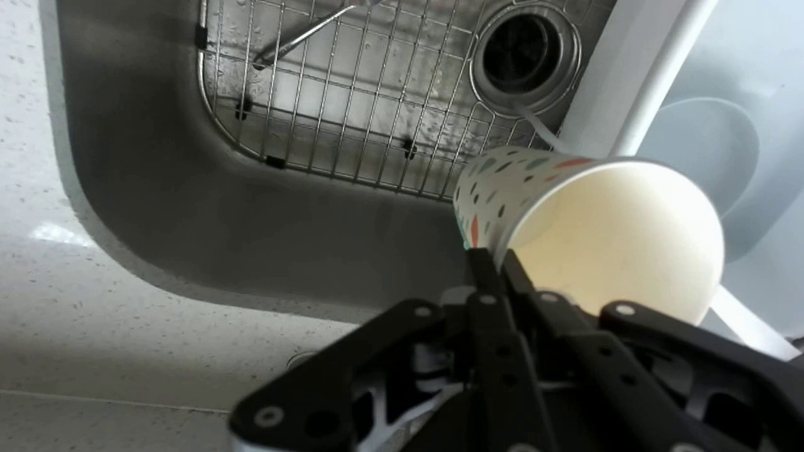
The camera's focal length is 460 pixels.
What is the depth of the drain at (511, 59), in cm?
52.0
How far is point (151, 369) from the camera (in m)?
0.380
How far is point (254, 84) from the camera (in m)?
0.489
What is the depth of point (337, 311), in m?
0.382
